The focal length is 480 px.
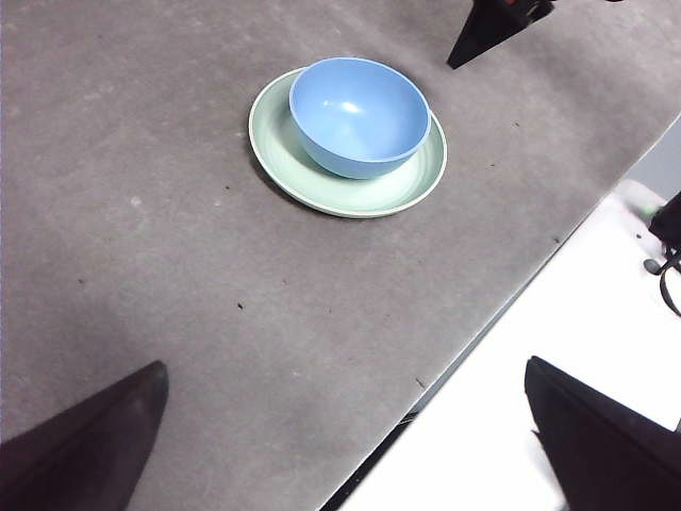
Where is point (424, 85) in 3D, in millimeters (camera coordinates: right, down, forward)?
(90, -204, 579)

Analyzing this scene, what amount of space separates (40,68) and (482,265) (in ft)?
1.569

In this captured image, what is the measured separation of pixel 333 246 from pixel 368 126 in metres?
0.152

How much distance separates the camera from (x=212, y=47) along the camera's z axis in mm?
545

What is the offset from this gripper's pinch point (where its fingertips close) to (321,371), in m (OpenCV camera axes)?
(-0.022, 0.061, 0.255)

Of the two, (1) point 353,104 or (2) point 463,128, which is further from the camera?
(2) point 463,128

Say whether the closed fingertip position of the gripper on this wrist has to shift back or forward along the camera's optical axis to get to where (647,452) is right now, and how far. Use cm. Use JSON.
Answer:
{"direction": "back", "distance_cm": 4.5}

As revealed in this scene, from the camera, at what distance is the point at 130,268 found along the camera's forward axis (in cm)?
39.3

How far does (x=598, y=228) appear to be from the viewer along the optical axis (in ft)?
1.667

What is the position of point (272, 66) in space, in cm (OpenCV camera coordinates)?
(-8.5, -21.4, 54.8)

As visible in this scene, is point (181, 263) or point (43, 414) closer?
point (43, 414)

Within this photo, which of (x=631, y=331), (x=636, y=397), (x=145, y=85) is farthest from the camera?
(x=145, y=85)

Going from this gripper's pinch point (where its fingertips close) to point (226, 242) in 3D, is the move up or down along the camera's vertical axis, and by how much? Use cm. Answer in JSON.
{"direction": "up", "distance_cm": 4.2}

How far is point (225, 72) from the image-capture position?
1.734 feet

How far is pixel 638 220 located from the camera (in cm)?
52.4

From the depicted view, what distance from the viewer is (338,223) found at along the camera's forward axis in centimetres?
45.2

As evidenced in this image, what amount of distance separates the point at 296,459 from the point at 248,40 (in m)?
0.457

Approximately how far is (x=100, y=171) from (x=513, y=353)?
39.7 cm

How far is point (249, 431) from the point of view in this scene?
1.139 ft

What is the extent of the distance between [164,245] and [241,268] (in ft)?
0.220

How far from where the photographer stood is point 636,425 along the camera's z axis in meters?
0.086

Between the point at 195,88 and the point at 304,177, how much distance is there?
0.160 m

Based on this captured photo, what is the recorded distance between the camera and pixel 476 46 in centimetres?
47.7

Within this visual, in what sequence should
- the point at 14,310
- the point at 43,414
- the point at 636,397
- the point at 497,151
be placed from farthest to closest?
the point at 497,151
the point at 636,397
the point at 14,310
the point at 43,414

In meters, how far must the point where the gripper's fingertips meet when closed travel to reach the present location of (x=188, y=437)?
0.262

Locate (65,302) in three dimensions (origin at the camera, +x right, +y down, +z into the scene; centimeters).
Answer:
(-21.6, 3.6, 37.0)
